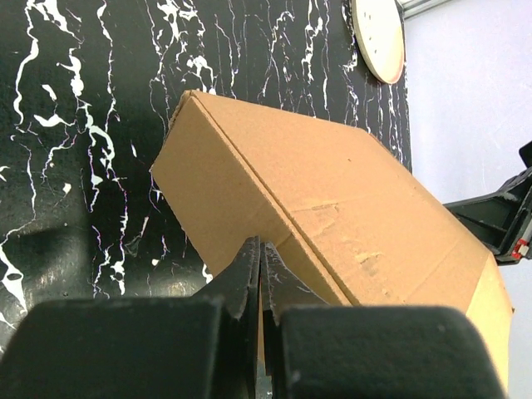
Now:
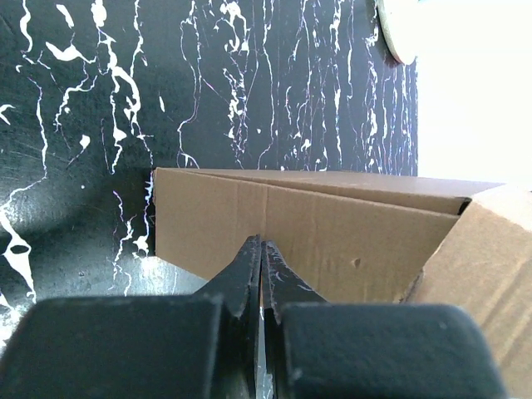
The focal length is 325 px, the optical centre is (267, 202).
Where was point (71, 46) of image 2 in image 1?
[55, 114]
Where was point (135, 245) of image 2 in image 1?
[113, 269]
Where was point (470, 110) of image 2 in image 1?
[461, 121]
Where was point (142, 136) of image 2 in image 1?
[117, 179]
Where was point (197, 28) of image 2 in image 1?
[165, 84]
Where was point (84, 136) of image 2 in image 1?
[66, 184]
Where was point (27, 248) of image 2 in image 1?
[20, 276]
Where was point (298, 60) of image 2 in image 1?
[267, 96]
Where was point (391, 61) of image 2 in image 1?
[373, 82]
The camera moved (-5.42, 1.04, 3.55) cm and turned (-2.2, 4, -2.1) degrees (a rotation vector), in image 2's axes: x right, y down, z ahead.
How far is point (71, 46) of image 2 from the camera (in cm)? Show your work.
Same point in image 1: (55, 114)
Lens distortion: small
Without the rotation = (55, 114) rotated by (2.2, -4, 2.1) degrees = (22, 87)
Shift in x = 22 - 71 = -49 px
Pixels from centre = 22 - 267 = -245 px
Depth = (focal length × move right - pixels from centre × move ahead) / shift = (325 × (-5.42) - (-245) × 3.55) / (-49) = (-1761.5 - (-869.75)) / (-49) = -891.75 / (-49) = 18.2 cm
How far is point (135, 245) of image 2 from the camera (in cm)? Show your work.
Same point in image 1: (113, 269)
Lens distortion: small
Without the rotation = (113, 269) rotated by (2.2, -4, 2.1) degrees = (83, 252)
Shift in x = 83 - 135 = -52 px
Pixels from centre = 83 - 267 = -184 px
Depth = (focal length × move right - pixels from centre × move ahead) / shift = (325 × (-5.42) - (-184) × 3.55) / (-52) = (-1761.5 - (-653.2)) / (-52) = -1108.3 / (-52) = 21.3 cm
